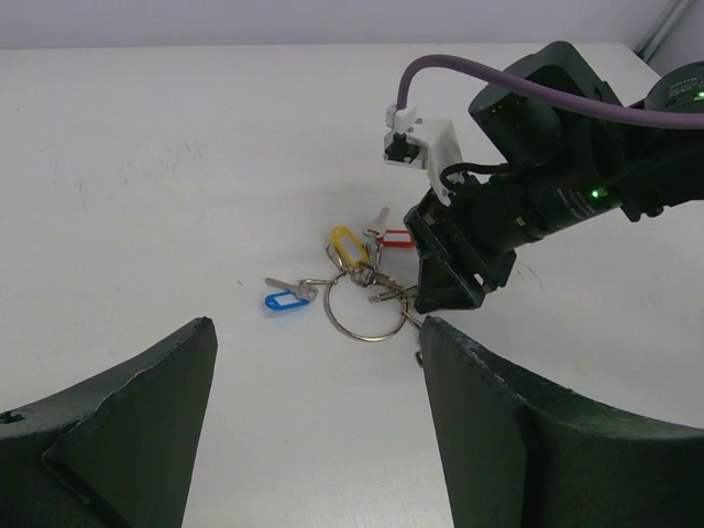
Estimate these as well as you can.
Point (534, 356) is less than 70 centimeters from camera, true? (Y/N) Y
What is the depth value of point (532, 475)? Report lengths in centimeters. Point (532, 475) sits about 7.2 centimeters away.
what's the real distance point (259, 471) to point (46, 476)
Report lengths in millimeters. 342 millimeters
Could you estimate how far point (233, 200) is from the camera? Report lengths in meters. Around 0.530 meters.
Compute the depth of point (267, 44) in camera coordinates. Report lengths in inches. Estimated at 28.8 inches.
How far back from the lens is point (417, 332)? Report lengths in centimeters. The depth is 46.8 centimeters.
